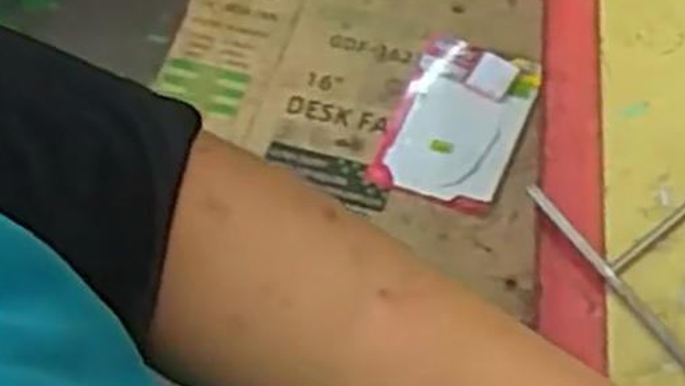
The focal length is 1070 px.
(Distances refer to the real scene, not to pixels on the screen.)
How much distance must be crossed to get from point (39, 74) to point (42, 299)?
10.1cm

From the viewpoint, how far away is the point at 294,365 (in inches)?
15.28

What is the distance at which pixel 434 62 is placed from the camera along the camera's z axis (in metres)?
1.700

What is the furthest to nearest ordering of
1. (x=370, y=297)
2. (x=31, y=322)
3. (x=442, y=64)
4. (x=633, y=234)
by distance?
1. (x=442, y=64)
2. (x=633, y=234)
3. (x=370, y=297)
4. (x=31, y=322)

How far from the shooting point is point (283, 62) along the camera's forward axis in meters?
1.826

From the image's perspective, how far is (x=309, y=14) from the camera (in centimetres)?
185.8

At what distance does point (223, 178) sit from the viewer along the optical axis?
0.404 metres

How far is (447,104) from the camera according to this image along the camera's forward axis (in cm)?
168.0

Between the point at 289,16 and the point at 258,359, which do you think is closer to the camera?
the point at 258,359

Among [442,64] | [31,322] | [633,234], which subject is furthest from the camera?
[442,64]

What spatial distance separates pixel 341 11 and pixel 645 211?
1116mm

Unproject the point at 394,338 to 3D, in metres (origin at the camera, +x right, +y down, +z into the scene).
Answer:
(0.018, 0.051, 0.376)

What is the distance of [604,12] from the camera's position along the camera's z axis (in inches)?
35.31

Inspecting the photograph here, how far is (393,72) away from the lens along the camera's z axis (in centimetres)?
173.0

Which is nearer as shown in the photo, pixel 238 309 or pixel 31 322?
pixel 31 322

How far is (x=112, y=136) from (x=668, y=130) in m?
0.570

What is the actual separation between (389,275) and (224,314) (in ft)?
0.196

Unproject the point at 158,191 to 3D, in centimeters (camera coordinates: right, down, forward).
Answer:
(-6.3, 0.0, 38.9)

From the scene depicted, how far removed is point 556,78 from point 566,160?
0.076 meters

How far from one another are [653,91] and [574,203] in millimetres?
120

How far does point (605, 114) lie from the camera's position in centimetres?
85.5

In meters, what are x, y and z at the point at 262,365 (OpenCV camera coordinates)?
(-0.028, 0.062, 0.394)

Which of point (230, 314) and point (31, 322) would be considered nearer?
point (31, 322)
